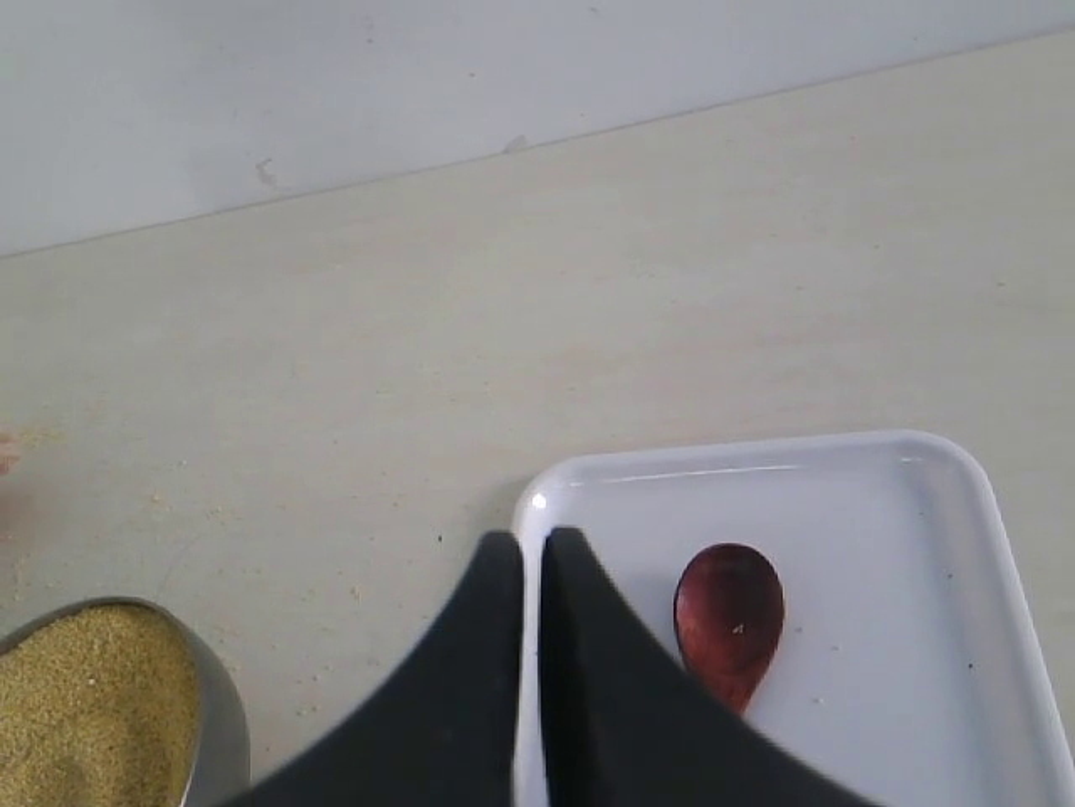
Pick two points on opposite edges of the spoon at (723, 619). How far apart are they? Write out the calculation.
True size ~ 4.0 cm
Edges: (676, 596), (777, 646)
Size in the image = sqrt((777 - 676)**2 + (646 - 596)**2) = 113 px
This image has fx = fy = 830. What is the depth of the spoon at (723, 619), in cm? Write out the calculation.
Distance from the camera = focal length * true size / size in the image = 830 * 4.0 / 113 = 29.4 cm
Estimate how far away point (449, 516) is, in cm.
40.5
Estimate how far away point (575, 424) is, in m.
0.42
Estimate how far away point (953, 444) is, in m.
0.34
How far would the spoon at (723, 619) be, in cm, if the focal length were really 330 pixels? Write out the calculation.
Distance from the camera = focal length * true size / size in the image = 330 * 4.0 / 113 = 11.7 cm
